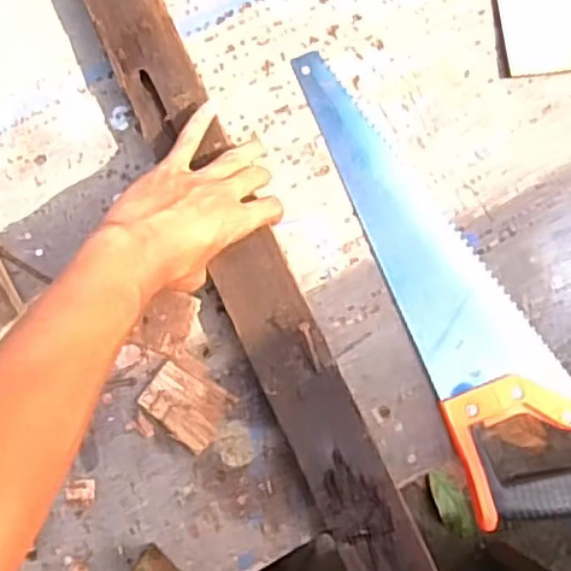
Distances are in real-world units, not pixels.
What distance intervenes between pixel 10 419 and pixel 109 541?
0.985 feet

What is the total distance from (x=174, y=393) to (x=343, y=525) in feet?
0.528

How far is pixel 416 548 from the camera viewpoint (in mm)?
573

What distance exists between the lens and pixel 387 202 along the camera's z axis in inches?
25.12

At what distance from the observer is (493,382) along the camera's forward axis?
2.044 feet

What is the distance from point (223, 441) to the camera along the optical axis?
0.611 meters

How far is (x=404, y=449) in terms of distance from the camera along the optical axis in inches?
24.56

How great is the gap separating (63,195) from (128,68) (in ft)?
0.401

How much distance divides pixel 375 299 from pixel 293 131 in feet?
0.511

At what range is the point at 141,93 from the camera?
58.5 centimetres

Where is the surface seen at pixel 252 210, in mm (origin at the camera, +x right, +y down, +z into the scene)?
(-24, -55, 544)

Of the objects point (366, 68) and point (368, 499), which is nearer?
point (368, 499)

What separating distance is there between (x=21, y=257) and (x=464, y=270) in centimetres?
36.4

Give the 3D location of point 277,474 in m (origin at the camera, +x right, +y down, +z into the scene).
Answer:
(-0.008, 0.146, 0.612)

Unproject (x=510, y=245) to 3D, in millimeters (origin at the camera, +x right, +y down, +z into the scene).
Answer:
(185, -35, 645)

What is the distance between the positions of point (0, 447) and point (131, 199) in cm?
22.0

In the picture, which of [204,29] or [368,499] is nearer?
[368,499]

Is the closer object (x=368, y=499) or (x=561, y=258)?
(x=368, y=499)

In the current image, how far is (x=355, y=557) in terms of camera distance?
1.874 ft

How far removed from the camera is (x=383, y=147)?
0.641m

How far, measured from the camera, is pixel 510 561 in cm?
131.3
